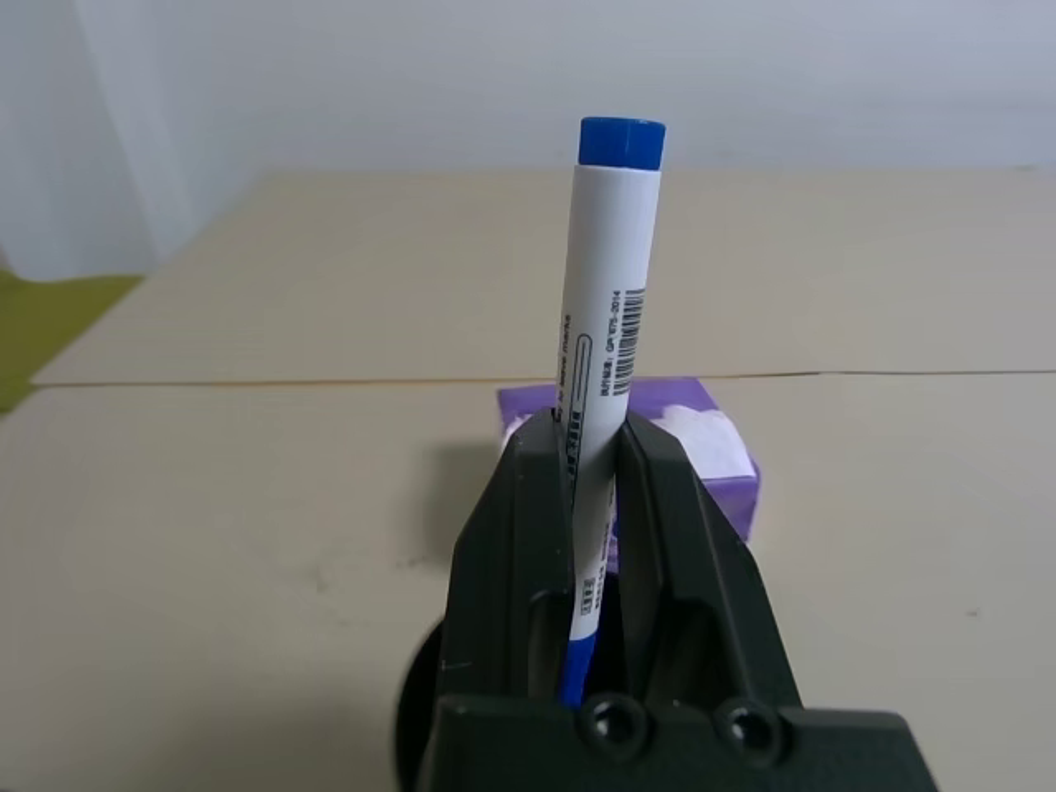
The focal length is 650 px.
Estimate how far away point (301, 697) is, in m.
0.270
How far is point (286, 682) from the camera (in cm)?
27.6
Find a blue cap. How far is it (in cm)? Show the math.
Location: (611, 141)
Opposite edges: (579, 139), (662, 146)
Size in the image = √((662 − 579)² + (146 − 139)²) = 83 px
Real size ≈ 1.4 cm
Depth = focal length × real size / size in the image = 650 × 1.4 / 83 = 11.0 cm
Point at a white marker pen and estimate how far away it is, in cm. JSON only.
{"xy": [617, 172], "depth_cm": 10.5}
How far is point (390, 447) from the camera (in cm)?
40.3
